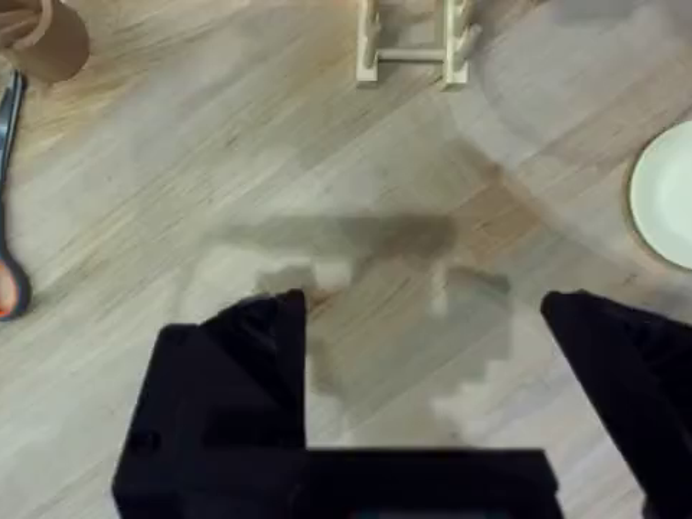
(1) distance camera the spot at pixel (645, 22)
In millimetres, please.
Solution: 428 mm
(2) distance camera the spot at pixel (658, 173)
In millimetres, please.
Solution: 416 mm
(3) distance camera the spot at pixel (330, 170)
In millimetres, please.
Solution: 412 mm
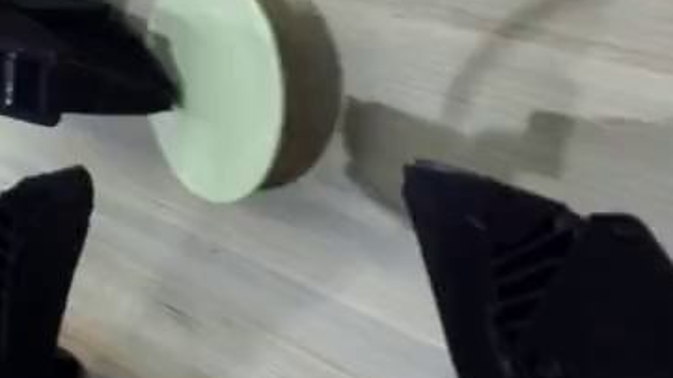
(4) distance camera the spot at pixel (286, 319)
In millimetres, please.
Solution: 365 mm
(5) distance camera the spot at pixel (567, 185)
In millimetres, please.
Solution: 288 mm
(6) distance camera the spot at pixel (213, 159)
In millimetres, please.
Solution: 332 mm
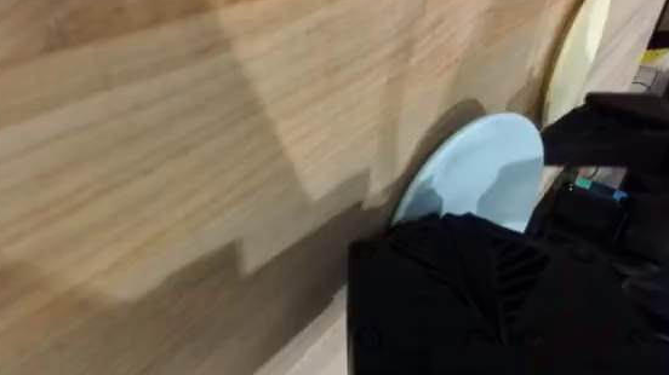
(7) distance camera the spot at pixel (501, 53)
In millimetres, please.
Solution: 224 mm
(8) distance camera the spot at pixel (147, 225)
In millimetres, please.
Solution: 94 mm
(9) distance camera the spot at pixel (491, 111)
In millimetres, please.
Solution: 247 mm
